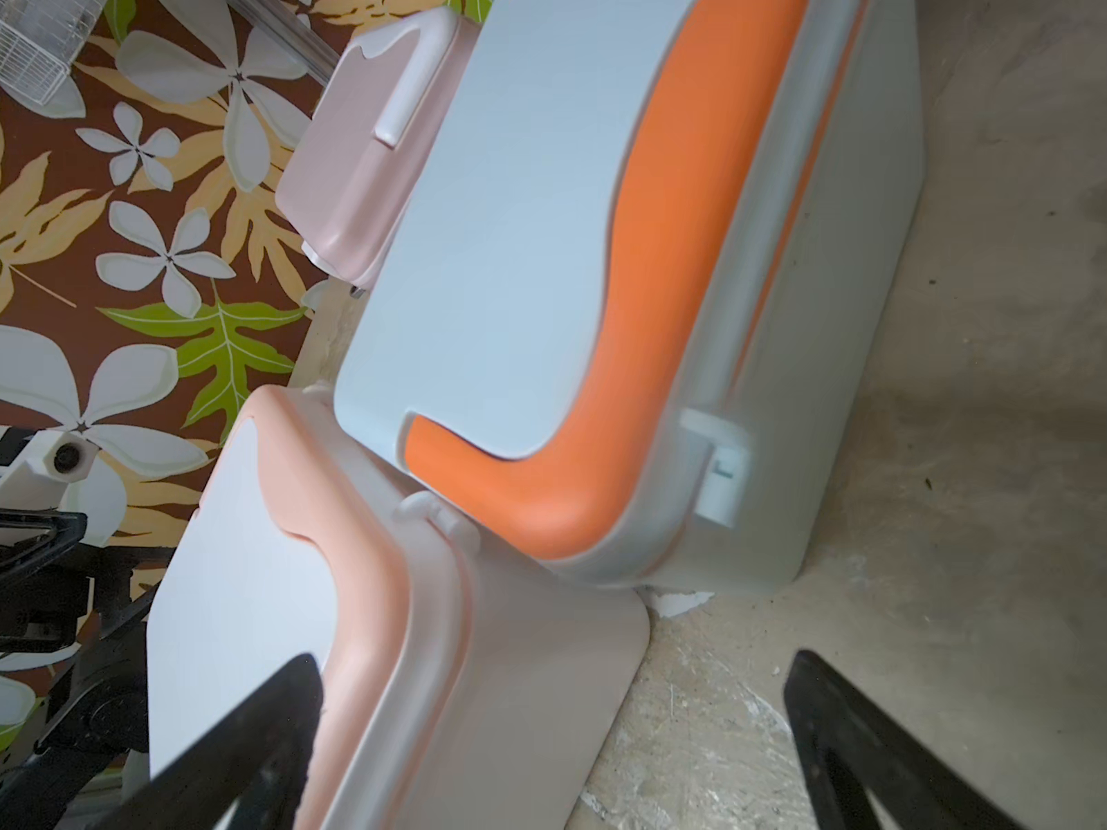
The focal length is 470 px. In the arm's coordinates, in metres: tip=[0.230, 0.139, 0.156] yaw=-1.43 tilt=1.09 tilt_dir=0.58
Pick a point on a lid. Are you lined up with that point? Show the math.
Lid: at (306, 566)
Spot straight below the gripper: (774, 676)
Gap right in the picture ≈ -0.109 m
Gap up in the picture ≈ 0.032 m
Picture right, in the arm's axes = (cos(yaw), sin(yaw)) = (cos(-1.43), sin(-1.43)) = (0.140, -0.990)
Picture up, in the arm's axes = (-sin(yaw), cos(yaw)) = (0.990, 0.140)
Move = gap right × picture right + gap up × picture up = -0.109 × (0.140, -0.990) + 0.032 × (0.990, 0.140) = (0.016, 0.112) m
Goal = tip + move = (0.230, 0.139) + (0.016, 0.112) = (0.246, 0.251) m
Length of the move = √(0.016² + 0.112²) = 0.113 m
Lined up (within 0.02 m)? 0.113 ≥ 0.02, so no
